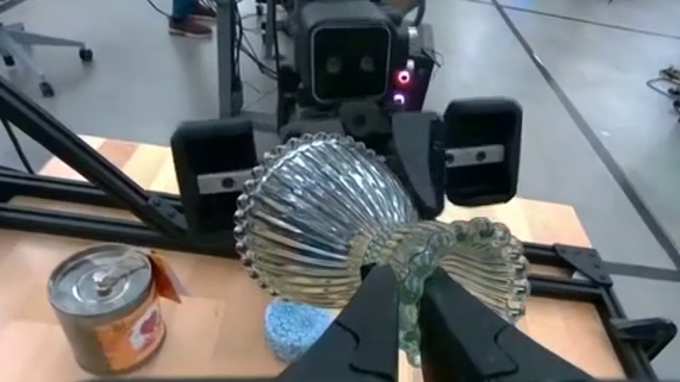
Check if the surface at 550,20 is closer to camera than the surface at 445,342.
no
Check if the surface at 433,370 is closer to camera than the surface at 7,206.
yes
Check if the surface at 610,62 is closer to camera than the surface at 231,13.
no
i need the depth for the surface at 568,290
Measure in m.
0.519 metres
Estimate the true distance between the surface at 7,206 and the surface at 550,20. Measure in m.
4.854 metres
